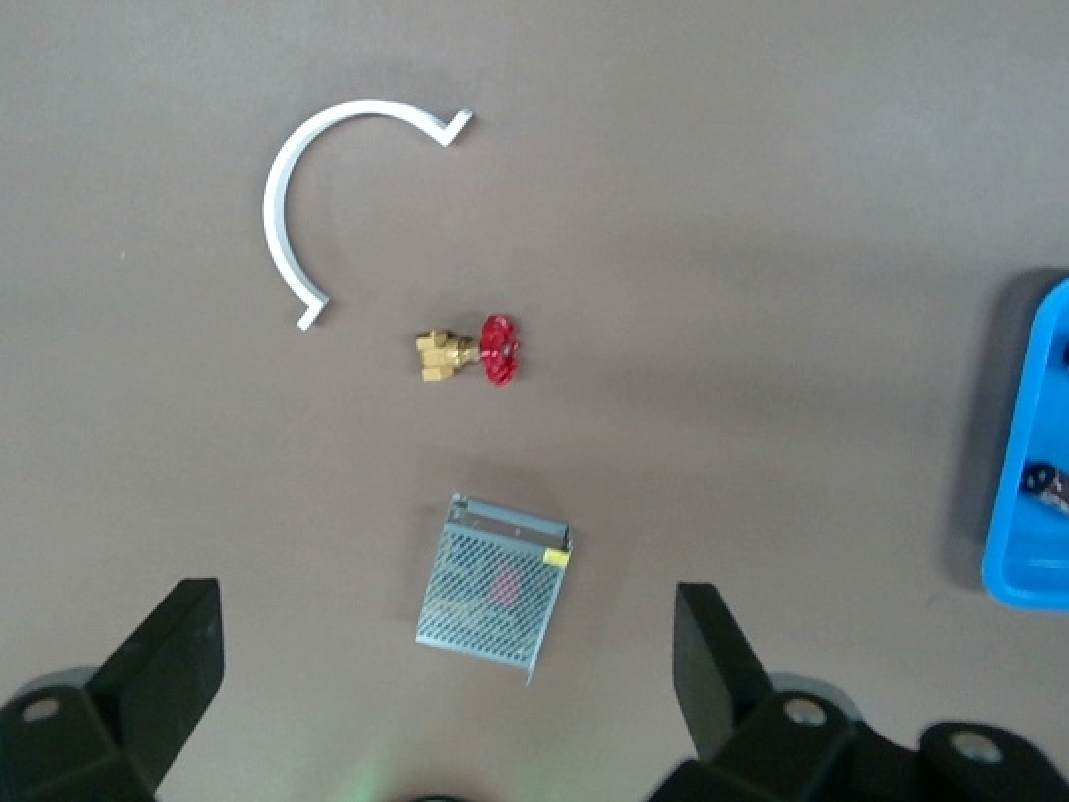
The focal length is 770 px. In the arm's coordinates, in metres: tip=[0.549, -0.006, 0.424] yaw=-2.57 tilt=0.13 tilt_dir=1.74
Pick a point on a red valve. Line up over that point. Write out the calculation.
Red valve: at (500, 346)
Going straight down, the gripper lands at: (510, 300)
Offset right in the image ≈ -0.006 m
Offset up in the image ≈ -0.026 m
Image right, in the arm's axes = (cos(yaw), sin(yaw)) = (cos(-2.57), sin(-2.57)) = (-0.841, -0.541)
Image up, in the arm's axes = (-sin(yaw), cos(yaw)) = (0.541, -0.841)
Move = offset right · image right + offset up · image up = -0.006 · (-0.841, -0.541) + (-0.026) · (0.541, -0.841) = (-0.009, 0.025) m
Goal = tip + move = (0.549, -0.006) + (-0.009, 0.025) = (0.540, 0.019) m
Length of the move = √((-0.009)² + 0.025²) = 0.027 m
Lined up to begin with (within 0.02 m)? 0.027 ≥ 0.02, so no
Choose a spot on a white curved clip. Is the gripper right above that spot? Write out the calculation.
White curved clip: at (359, 108)
Going straight down, the gripper lands at: (510, 300)
Offset right in the image ≈ -0.103 m
Offset up in the image ≈ 0.143 m
Image right, in the arm's axes = (cos(yaw), sin(yaw)) = (cos(-2.57), sin(-2.57)) = (-0.841, -0.541)
Image up, in the arm's axes = (-sin(yaw), cos(yaw)) = (0.541, -0.841)
Move = offset right · image right + offset up · image up = -0.103 · (-0.841, -0.541) + 0.143 · (0.541, -0.841) = (0.164, -0.065) m
Goal = tip + move = (0.549, -0.006) + (0.164, -0.065) = (0.713, -0.071) m
Length of the move = √(0.164² + (-0.065)²) = 0.176 m
Lined up (within 0.02 m)? 0.176 ≥ 0.02, so no
